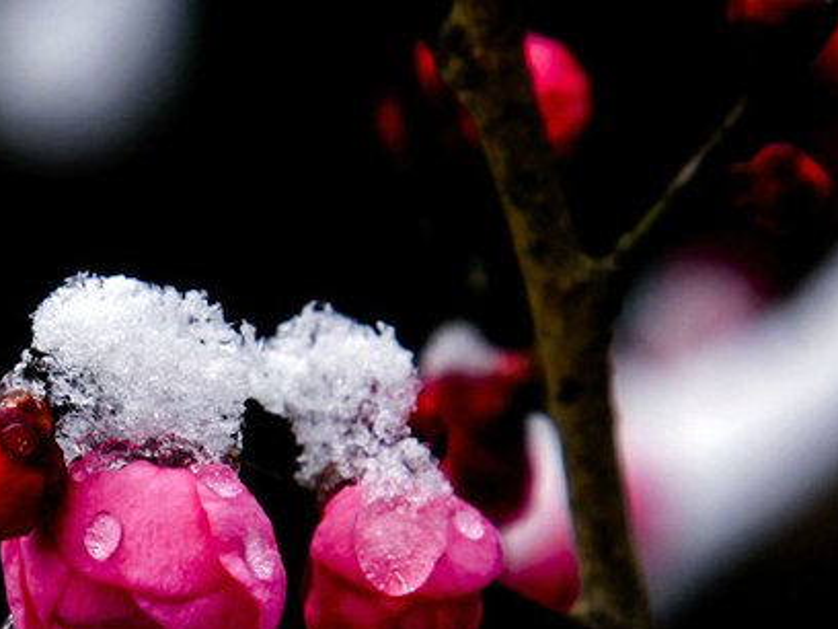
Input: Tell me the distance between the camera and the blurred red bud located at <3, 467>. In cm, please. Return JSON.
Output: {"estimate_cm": 8.9}
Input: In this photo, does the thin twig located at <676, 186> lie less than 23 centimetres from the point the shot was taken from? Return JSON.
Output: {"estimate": true}
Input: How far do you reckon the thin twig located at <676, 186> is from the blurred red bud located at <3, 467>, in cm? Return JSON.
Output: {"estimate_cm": 3.5}
